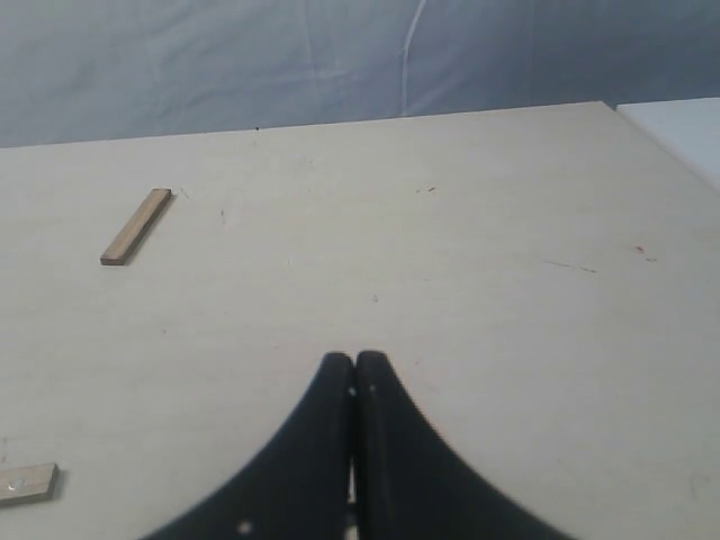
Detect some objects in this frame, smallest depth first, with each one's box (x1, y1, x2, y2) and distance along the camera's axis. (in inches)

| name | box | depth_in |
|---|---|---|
| wooden block | [0, 464, 58, 507] | 11.7 |
| wooden block | [100, 189, 172, 266] | 18.5 |

